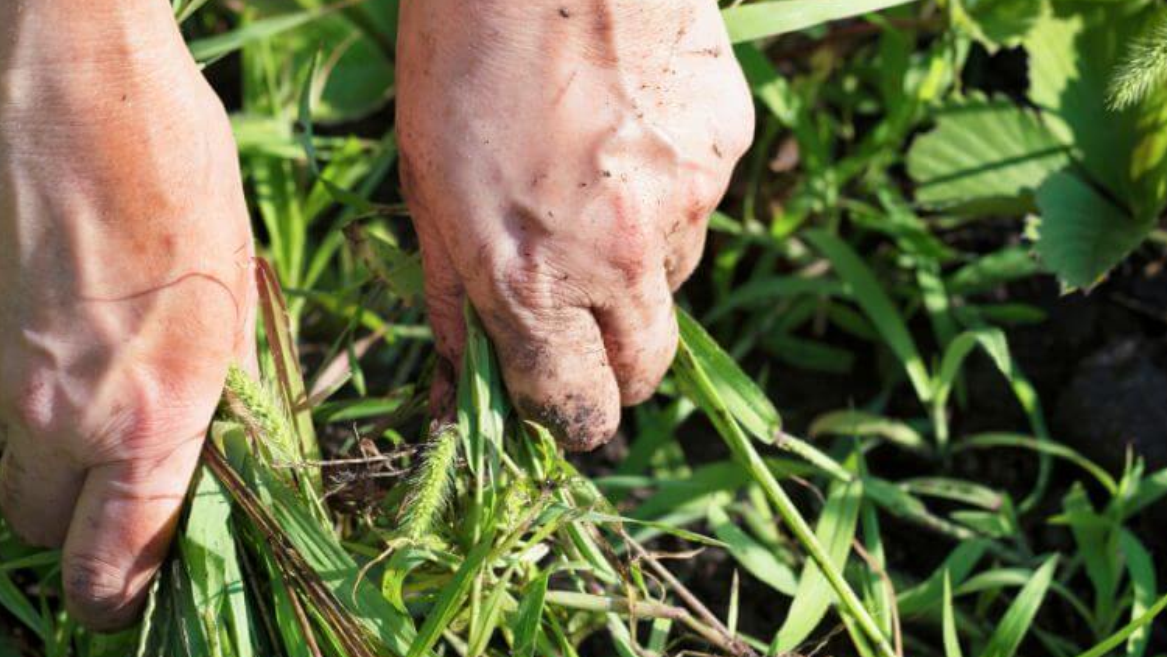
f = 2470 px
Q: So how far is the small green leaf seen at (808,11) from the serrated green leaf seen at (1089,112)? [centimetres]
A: About 12.7 centimeters
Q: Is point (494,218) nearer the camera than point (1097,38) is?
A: Yes
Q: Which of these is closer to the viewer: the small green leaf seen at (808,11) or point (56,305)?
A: Point (56,305)
